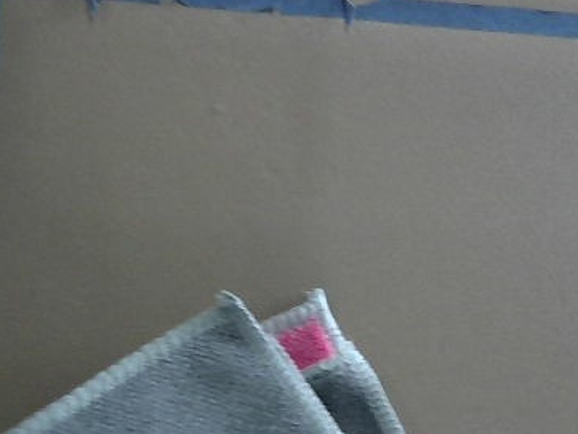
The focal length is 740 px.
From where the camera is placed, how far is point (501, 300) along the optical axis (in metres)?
0.279

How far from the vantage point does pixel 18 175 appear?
10.67 inches

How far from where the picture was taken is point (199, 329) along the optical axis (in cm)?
26.0

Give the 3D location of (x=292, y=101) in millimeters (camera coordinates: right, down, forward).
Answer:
(1, -43, 283)

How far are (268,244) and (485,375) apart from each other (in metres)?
0.095

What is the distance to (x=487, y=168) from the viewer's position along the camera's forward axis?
28.6 centimetres

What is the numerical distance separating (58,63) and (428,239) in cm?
15.2

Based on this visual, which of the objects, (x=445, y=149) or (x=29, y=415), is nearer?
(x=29, y=415)

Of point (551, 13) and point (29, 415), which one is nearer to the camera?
point (29, 415)

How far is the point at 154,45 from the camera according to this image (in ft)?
0.926

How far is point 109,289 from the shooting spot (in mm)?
267

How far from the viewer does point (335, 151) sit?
28.2 cm

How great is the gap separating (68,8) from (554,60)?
187mm

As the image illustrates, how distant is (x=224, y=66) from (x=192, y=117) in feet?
0.076

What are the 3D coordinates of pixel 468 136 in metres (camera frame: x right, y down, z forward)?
(0.069, -0.031, 0.287)

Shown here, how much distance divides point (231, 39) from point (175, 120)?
0.038 m

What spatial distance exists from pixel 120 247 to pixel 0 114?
0.213 ft

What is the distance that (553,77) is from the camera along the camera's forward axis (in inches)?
11.56

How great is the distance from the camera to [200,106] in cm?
28.0

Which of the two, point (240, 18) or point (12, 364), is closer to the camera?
point (12, 364)

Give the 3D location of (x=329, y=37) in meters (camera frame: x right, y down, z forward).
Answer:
(0.015, -0.068, 0.288)
